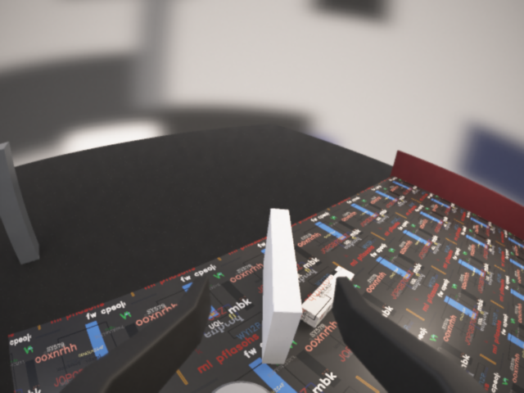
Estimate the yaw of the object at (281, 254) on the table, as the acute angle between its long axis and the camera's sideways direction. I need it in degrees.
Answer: 89°
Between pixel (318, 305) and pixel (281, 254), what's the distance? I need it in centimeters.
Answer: 11.9 cm
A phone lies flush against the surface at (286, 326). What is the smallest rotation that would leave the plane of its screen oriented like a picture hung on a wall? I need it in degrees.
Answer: 0°
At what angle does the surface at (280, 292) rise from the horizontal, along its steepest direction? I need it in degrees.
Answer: 0°
